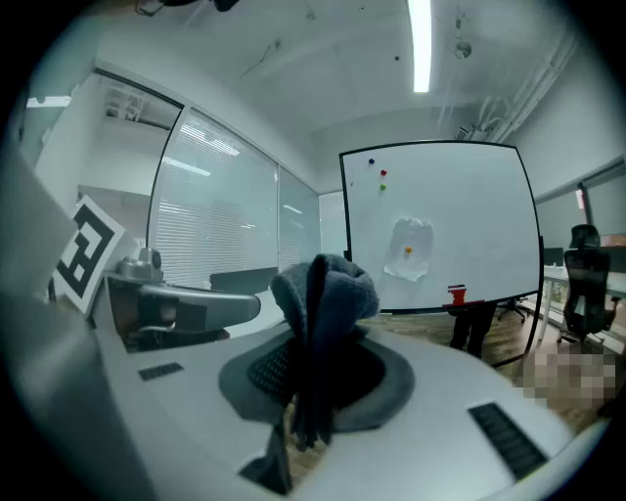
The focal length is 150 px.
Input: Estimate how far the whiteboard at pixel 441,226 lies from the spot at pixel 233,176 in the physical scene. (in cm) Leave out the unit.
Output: 165.0
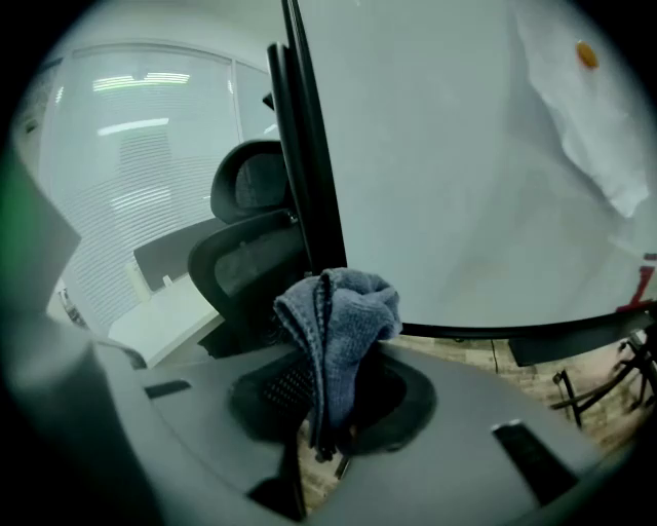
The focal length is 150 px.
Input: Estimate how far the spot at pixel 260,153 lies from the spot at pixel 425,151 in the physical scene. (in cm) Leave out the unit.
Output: 27.6
